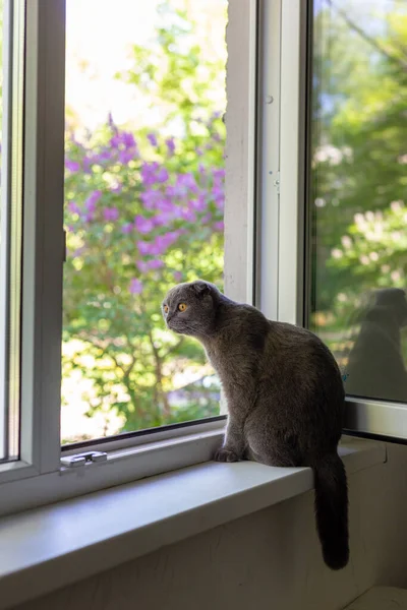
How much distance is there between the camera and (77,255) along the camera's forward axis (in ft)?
7.35

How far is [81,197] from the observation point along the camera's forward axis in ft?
7.34

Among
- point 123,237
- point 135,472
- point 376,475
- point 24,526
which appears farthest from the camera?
point 123,237

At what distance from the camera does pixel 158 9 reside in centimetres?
234

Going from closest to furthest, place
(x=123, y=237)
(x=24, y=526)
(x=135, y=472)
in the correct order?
(x=24, y=526)
(x=135, y=472)
(x=123, y=237)

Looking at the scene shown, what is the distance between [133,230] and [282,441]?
1357 mm

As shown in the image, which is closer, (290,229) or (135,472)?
(135,472)

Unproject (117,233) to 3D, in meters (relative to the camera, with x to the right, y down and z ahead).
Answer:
(-0.33, -0.28, 2.28)

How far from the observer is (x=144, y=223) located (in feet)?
7.59

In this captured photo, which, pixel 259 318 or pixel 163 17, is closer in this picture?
pixel 259 318

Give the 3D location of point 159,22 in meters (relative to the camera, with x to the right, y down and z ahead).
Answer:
(-0.18, -1.14, 2.37)

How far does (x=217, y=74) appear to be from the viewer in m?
2.49

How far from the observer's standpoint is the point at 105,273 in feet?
7.47

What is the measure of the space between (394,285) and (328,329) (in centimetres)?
19

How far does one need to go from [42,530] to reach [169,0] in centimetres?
219

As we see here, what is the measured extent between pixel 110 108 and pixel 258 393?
151 cm

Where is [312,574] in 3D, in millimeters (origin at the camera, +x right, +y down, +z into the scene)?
(220, 544, 1185)

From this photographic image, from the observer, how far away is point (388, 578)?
54.9 inches

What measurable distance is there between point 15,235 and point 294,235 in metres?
0.71

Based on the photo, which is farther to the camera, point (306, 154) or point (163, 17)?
point (163, 17)

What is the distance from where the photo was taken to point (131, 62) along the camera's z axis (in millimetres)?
2332

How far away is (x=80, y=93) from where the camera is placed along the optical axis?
2.19 metres

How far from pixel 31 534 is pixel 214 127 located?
2.01 meters
